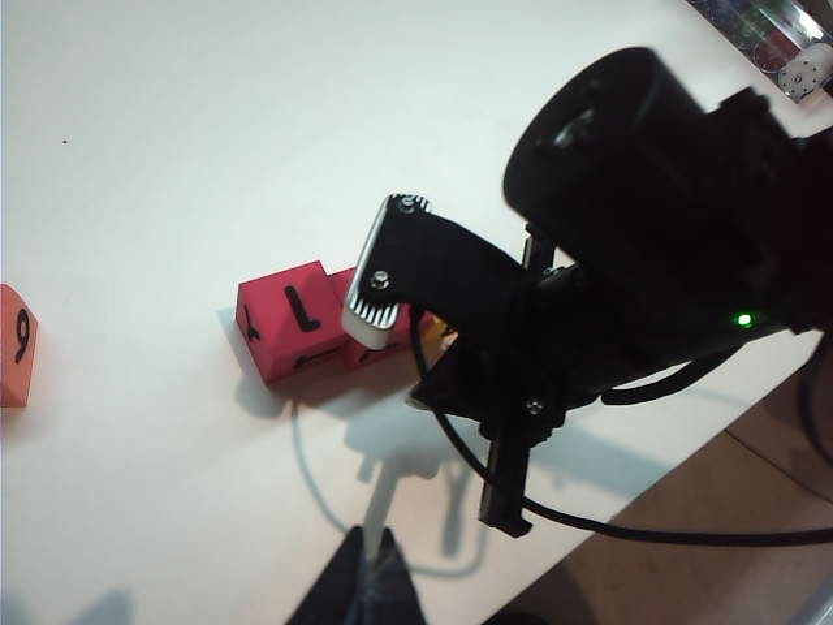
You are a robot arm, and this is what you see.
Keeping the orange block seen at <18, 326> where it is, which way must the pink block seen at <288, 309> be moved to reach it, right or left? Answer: Left.
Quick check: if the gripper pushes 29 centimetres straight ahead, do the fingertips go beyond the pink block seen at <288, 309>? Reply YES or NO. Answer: YES.
